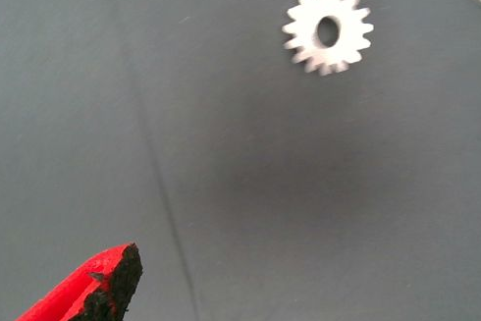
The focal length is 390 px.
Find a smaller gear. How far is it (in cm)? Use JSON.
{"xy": [324, 3], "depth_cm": 19.3}
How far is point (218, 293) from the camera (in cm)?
27.8
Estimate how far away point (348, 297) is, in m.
0.297
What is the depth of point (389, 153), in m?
0.258
